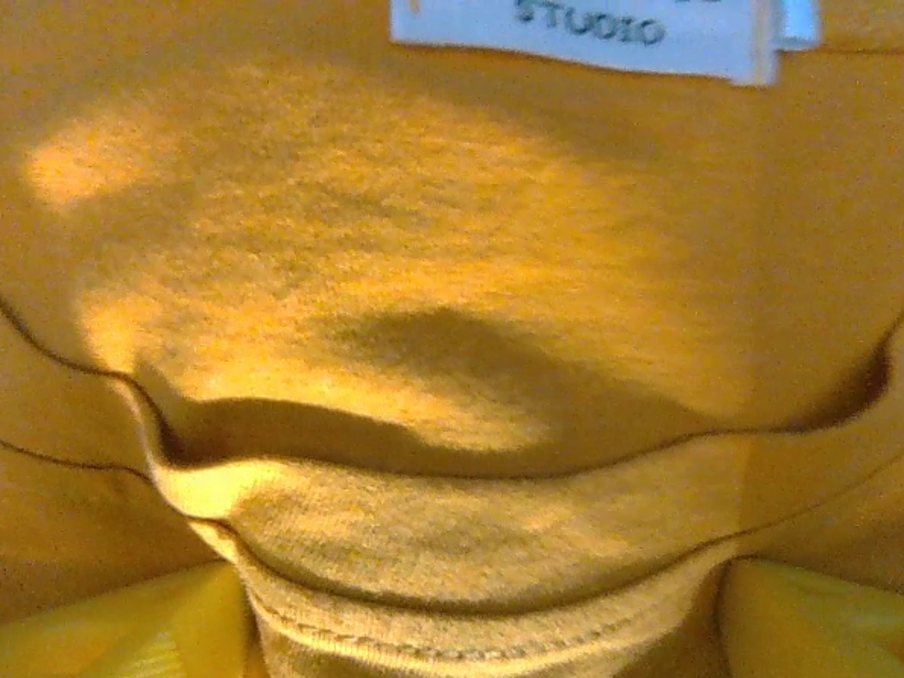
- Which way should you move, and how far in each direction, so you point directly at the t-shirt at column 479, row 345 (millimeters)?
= 1 left, 40 up
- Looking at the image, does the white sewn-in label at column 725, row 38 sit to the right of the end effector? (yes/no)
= yes
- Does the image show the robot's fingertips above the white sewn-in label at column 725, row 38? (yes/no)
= no
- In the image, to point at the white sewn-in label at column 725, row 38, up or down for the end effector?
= up
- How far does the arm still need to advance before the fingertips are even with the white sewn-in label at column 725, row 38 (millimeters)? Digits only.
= 24
